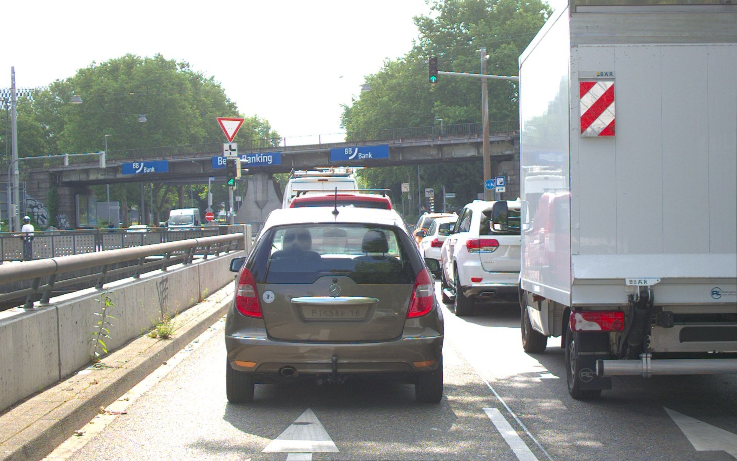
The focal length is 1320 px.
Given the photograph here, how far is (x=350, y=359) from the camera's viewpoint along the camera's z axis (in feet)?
33.1

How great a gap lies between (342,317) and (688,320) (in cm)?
346

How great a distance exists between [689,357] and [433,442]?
9.48 ft

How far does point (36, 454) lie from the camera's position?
308 inches

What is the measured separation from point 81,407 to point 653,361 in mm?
4222

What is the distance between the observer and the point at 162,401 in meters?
10.8

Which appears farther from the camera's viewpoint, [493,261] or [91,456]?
[493,261]

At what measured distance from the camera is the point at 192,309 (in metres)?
18.7

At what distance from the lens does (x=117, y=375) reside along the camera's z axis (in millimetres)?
11249

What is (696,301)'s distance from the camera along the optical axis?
9.68 metres

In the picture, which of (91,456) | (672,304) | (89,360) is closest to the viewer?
(91,456)

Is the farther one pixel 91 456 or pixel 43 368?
pixel 43 368

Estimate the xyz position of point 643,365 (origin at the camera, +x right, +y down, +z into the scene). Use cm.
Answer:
(207, 104, 983)

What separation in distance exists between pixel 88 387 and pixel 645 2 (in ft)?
17.3

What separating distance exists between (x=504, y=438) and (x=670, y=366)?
5.20ft

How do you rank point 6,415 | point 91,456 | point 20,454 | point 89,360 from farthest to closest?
point 89,360, point 6,415, point 91,456, point 20,454

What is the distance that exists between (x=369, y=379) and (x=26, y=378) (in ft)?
8.48

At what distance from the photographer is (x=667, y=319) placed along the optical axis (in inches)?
389

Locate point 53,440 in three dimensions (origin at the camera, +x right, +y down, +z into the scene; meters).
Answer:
(-1.99, 1.36, 8.39)

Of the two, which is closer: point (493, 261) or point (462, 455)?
point (462, 455)

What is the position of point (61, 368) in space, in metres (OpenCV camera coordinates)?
(-2.49, 1.16, 10.74)

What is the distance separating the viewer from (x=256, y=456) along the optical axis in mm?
8433

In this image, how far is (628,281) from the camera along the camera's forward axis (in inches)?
377
